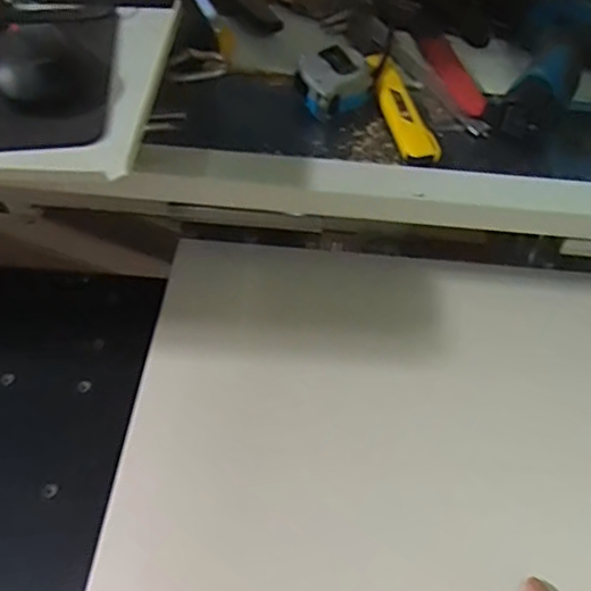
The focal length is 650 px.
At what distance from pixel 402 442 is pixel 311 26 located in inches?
16.98

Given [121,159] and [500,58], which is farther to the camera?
[500,58]

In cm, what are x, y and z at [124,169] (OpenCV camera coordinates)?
(-10.9, -8.0, 41.6)

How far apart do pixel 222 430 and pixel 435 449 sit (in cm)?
19.0

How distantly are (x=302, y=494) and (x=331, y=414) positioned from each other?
0.244 feet

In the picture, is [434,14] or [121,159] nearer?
[121,159]

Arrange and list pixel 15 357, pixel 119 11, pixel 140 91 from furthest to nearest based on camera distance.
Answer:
pixel 15 357 > pixel 119 11 > pixel 140 91

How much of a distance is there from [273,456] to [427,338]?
0.583 feet

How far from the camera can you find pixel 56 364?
0.600 m

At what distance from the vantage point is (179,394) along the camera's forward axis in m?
0.562

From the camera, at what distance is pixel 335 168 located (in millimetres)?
563

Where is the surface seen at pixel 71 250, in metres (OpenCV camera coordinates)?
(-0.481, -0.096, 1.393)

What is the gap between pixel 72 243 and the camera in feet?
4.520

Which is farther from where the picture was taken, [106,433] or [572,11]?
[572,11]

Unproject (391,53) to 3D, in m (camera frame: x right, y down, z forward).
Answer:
(0.095, -0.239, 0.640)

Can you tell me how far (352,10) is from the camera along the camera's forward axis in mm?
686

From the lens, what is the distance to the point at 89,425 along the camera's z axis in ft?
1.833

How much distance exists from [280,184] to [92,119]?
180mm

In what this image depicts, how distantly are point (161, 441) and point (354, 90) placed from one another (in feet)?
1.159

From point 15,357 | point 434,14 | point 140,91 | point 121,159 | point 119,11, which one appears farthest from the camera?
point 434,14

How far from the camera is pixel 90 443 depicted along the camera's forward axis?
0.544 metres

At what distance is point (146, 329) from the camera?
60.2 centimetres

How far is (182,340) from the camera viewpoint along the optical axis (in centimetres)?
59.1
